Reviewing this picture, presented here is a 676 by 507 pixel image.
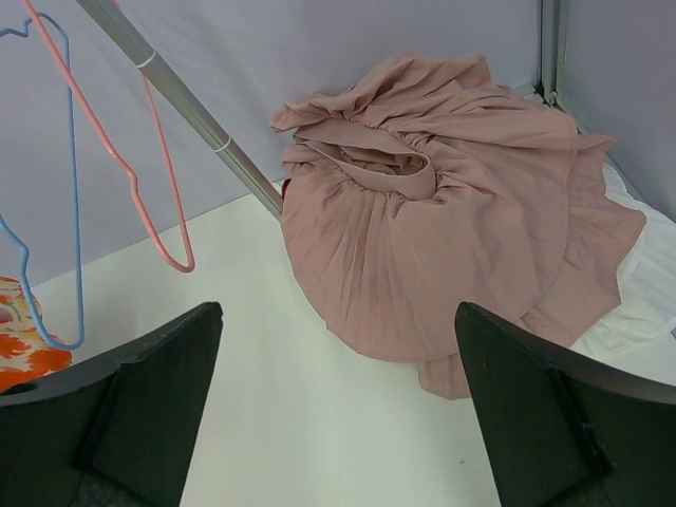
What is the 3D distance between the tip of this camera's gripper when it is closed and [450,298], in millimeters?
260

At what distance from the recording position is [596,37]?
0.51m

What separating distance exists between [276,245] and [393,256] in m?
0.31

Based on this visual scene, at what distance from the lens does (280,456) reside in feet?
1.63

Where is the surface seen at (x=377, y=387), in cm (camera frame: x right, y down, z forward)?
(4.2, 15.5, 49.6)

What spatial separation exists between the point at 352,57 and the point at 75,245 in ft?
2.10

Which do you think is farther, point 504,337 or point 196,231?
point 196,231

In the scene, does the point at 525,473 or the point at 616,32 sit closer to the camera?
the point at 525,473

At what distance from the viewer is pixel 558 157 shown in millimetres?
415

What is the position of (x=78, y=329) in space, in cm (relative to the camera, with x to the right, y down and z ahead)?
(-48.7, 13.1, 75.6)

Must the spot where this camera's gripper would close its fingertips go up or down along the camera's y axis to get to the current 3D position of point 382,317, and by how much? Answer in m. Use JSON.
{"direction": "down", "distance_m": 0.043}

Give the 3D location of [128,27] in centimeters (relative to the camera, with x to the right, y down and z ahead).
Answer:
(-16.8, -18.1, 32.1)

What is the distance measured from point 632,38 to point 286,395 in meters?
0.57

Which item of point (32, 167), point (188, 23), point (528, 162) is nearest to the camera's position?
point (528, 162)

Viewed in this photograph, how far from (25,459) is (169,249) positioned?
0.78 m

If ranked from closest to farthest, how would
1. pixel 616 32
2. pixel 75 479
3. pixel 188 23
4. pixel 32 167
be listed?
pixel 75 479 → pixel 616 32 → pixel 188 23 → pixel 32 167

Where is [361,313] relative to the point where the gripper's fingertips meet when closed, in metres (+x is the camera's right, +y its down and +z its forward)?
(0.023, 0.040, 0.299)

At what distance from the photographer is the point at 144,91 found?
58.2cm

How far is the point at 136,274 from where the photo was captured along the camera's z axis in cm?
78.0

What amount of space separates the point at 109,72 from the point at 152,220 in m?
0.30

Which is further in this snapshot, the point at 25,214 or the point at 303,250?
the point at 25,214

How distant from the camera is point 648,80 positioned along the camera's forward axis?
17.43 inches

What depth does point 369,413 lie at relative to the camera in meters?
0.48

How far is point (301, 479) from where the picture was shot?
474 millimetres

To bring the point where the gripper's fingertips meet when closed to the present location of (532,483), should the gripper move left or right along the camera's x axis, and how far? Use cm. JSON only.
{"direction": "right", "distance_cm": 4.4}

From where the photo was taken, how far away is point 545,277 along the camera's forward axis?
1.290ft

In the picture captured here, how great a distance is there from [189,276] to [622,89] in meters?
0.69
